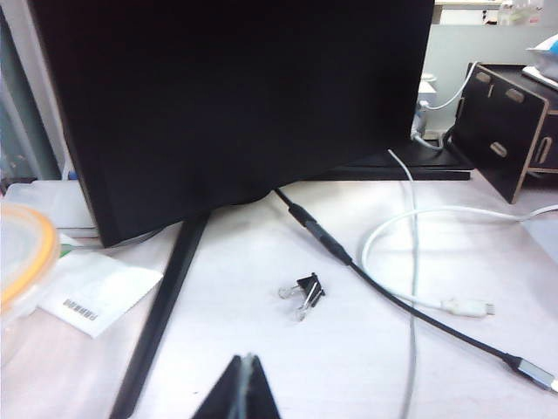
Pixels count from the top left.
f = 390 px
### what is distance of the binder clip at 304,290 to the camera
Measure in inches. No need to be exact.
12

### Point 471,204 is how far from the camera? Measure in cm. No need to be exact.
46

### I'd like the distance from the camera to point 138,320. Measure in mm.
301

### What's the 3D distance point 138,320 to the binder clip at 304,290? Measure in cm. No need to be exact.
13

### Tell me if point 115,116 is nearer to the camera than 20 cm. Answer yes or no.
No.

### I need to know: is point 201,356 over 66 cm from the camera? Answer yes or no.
No.

